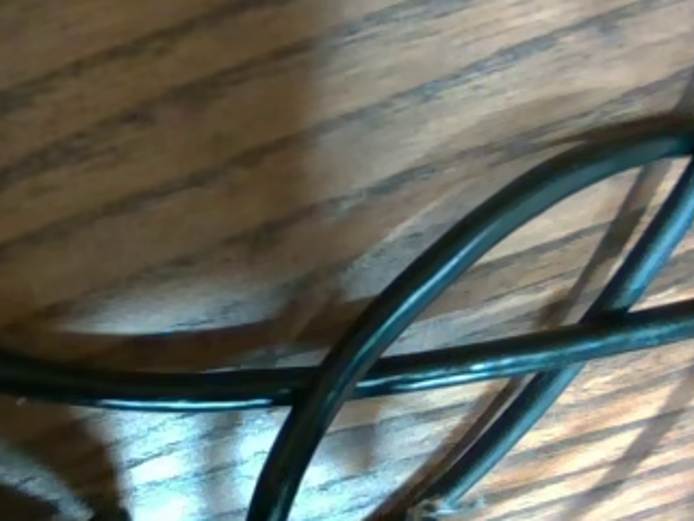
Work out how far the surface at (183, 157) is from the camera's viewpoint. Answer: 3.1in from the camera.
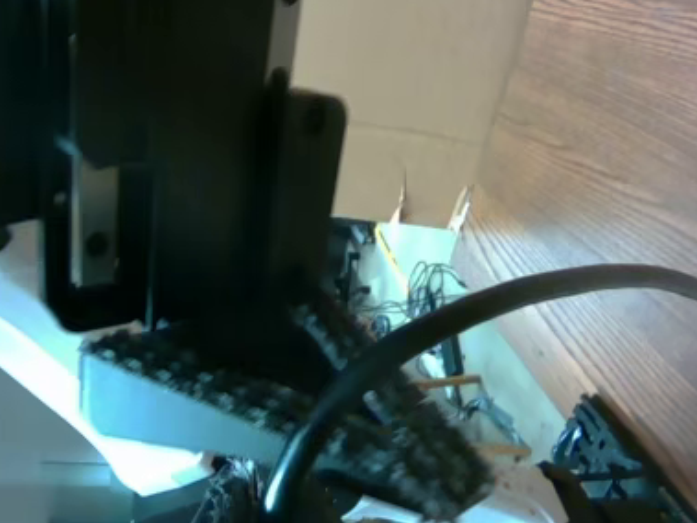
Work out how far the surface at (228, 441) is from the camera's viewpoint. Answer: 4.1in from the camera.
